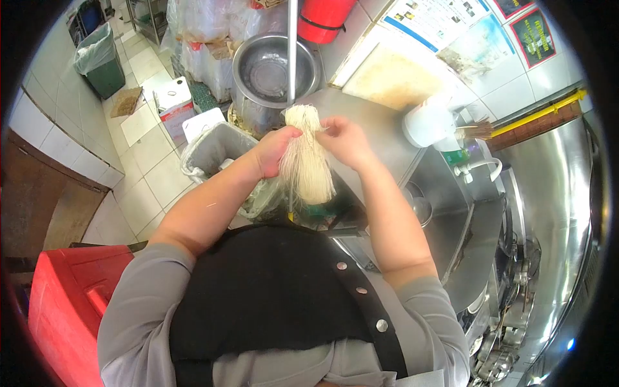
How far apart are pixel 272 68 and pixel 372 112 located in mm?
416

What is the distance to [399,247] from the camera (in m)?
0.305

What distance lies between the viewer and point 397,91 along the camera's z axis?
568mm

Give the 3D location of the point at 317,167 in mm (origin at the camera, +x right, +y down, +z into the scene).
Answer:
(30, -62, 401)

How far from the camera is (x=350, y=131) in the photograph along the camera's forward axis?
340 mm

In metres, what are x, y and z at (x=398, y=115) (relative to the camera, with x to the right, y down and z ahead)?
(0.382, -0.329, 0.678)

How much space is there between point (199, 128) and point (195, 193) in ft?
2.641

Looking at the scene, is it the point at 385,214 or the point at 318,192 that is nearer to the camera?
the point at 385,214

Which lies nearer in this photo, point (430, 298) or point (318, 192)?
point (430, 298)

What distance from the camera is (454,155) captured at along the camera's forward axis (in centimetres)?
70.9

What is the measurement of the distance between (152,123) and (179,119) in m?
0.416

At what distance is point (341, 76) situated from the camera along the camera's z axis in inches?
21.56

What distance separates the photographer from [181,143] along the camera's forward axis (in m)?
1.168

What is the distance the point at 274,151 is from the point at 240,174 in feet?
0.241

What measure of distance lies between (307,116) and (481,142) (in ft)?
2.729

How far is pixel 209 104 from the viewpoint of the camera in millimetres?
977

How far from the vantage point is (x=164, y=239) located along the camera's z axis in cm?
23.5

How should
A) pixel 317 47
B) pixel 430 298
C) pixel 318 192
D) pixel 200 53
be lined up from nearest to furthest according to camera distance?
pixel 430 298
pixel 318 192
pixel 317 47
pixel 200 53

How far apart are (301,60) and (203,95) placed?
0.710 m

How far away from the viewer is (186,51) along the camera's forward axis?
74.1cm

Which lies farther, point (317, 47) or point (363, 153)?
point (317, 47)

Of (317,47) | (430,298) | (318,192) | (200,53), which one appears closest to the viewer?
(430,298)

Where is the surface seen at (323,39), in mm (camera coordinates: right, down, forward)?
(64, -493, 466)
